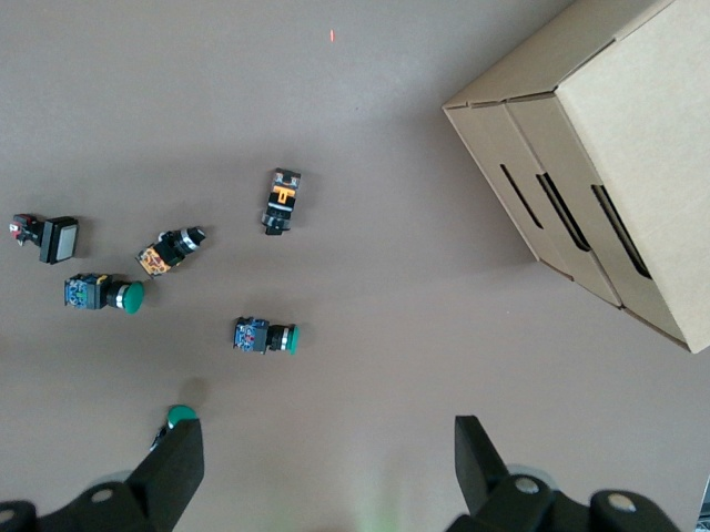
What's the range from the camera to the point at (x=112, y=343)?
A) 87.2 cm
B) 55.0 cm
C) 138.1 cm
B)
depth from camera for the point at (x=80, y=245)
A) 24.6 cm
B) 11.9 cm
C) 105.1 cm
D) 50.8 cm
D)
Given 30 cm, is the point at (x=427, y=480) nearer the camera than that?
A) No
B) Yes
A)
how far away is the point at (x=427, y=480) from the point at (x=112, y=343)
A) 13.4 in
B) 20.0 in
B)
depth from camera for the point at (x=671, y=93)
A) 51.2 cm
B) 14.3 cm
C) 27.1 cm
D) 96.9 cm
C)
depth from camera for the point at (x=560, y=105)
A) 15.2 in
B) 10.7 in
B)
